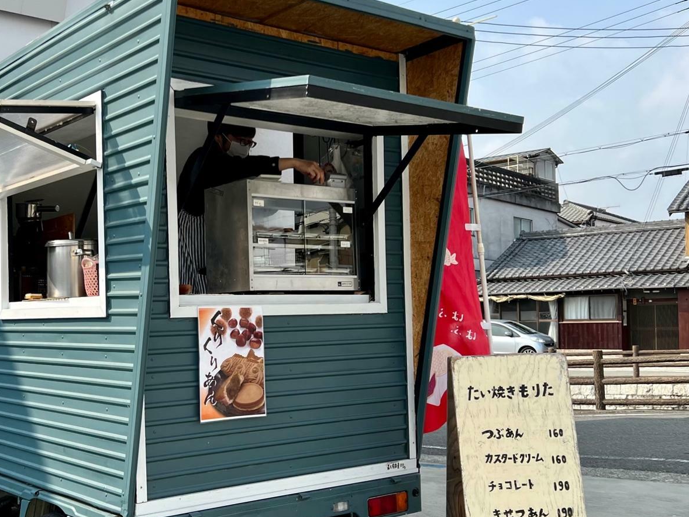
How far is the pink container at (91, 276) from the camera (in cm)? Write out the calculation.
Edges: (89, 256), (91, 296)
Actual size ~ 18.7 cm
Size in pixels = sqrt((91 - 89)**2 + (296 - 256)**2) = 40 px
Focal length ~ 850 px
Depth = focal length * actual size / size in pixels = 850 * 18.7 / 40 = 397.4 cm
